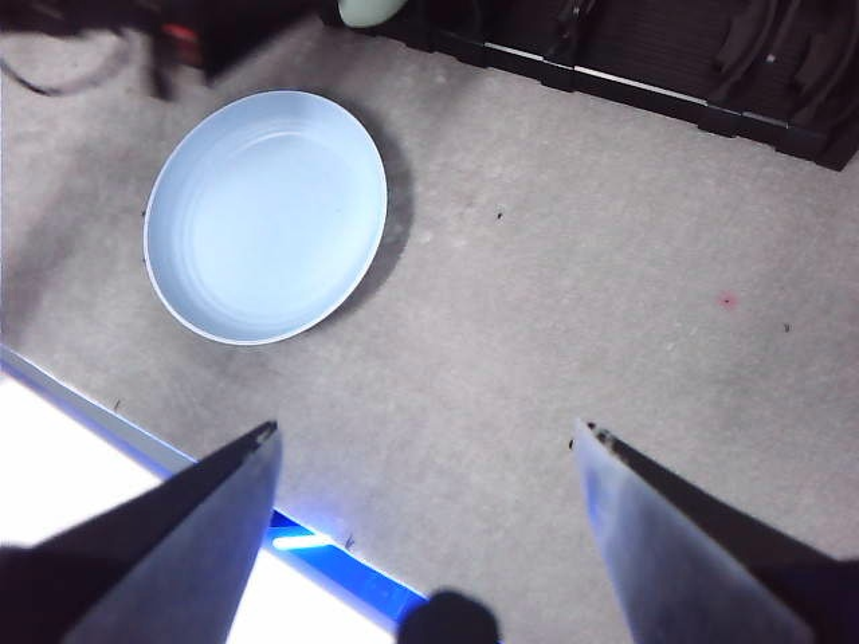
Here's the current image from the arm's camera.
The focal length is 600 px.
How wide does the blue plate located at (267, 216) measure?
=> Looks like 20.0 cm.
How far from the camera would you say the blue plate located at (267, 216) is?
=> 47.7 cm, roughly.
